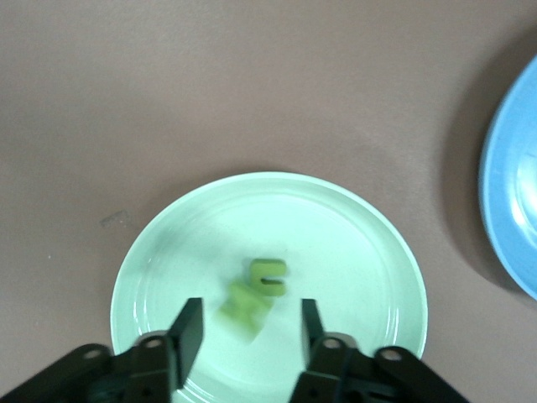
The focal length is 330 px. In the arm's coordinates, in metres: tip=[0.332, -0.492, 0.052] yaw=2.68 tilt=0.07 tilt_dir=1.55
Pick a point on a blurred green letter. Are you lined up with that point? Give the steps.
Blurred green letter: pixel (243, 307)
Where the gripper would land: (253, 291)
Gap right in the image ≈ -0.007 m
Gap up in the image ≈ -0.011 m
Image right, in the arm's axes = (cos(yaw), sin(yaw)) = (cos(2.68), sin(2.68)) = (-0.895, 0.445)
Image up, in the arm's axes = (-sin(yaw), cos(yaw)) = (-0.445, -0.895)
Move = gap right * image right + gap up * image up = -0.007 * (-0.895, 0.445) + (-0.011) * (-0.445, -0.895) = (0.011, 0.007) m
Target = tip + move = (0.332, -0.492) + (0.011, 0.007) = (0.343, -0.485) m
Length of the move = sqrt(0.011^2 + 0.007^2) = 0.013 m
Lined up (within 0.02 m)? 0.013 < 0.02, so yes
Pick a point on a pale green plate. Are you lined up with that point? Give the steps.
Pale green plate: pixel (361, 243)
Where the gripper would land: (253, 291)
Gap right in the image ≈ 0.068 m
Gap up in the image ≈ 0.031 m
Image right, in the arm's axes = (cos(yaw), sin(yaw)) = (cos(2.68), sin(2.68)) = (-0.895, 0.445)
Image up, in the arm's axes = (-sin(yaw), cos(yaw)) = (-0.445, -0.895)
Move = gap right * image right + gap up * image up = 0.068 * (-0.895, 0.445) + 0.031 * (-0.445, -0.895) = (-0.075, 0.003) m
Target = tip + move = (0.332, -0.492) + (-0.075, 0.003) = (0.257, -0.489) m
Length of the move = sqrt((-0.075)^2 + 0.003^2) = 0.075 m
Lined up (within 0.02 m)? 0.075 >= 0.02, so no
